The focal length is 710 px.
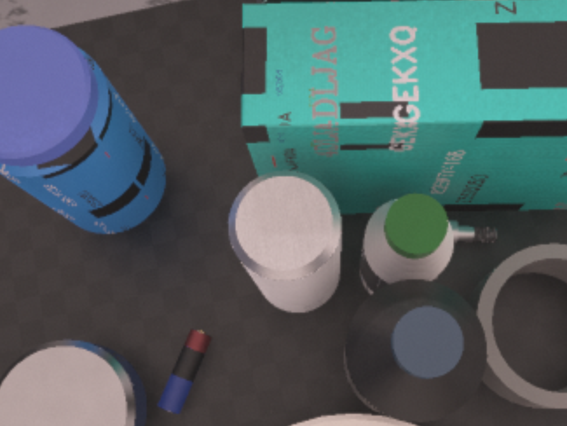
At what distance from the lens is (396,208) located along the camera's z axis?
341mm

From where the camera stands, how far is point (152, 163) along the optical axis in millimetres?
442

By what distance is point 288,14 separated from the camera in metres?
0.33

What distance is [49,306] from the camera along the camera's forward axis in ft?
1.53

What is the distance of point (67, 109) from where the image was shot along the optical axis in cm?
33.8

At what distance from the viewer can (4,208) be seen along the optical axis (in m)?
0.48

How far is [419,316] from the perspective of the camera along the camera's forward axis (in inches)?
11.84

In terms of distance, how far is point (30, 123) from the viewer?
1.107 ft
